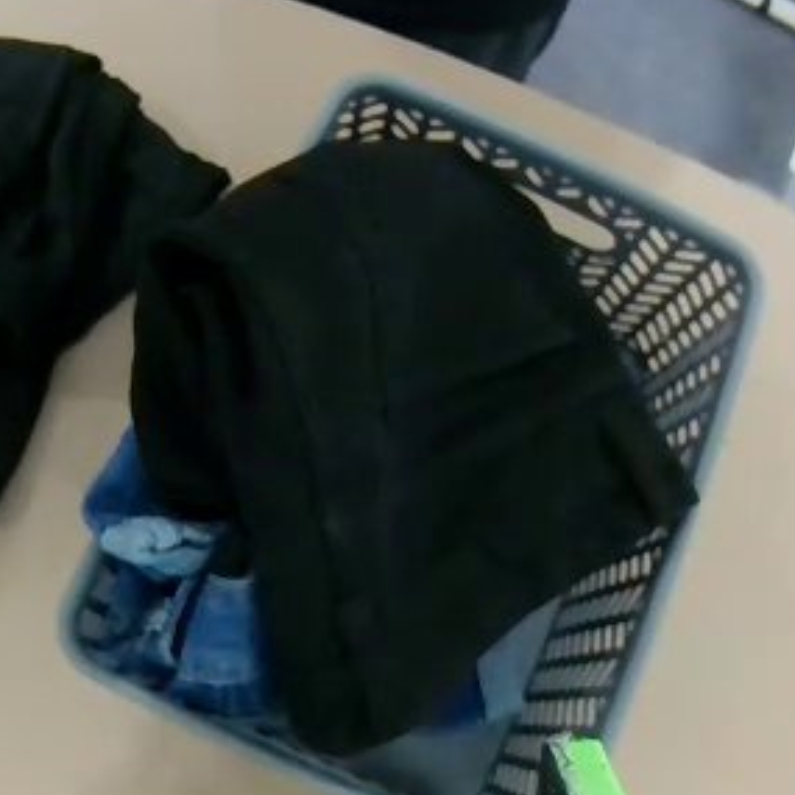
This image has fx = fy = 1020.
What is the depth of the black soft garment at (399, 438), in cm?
39.3
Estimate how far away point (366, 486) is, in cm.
34.6
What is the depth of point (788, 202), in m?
1.532
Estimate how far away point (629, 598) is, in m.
0.431
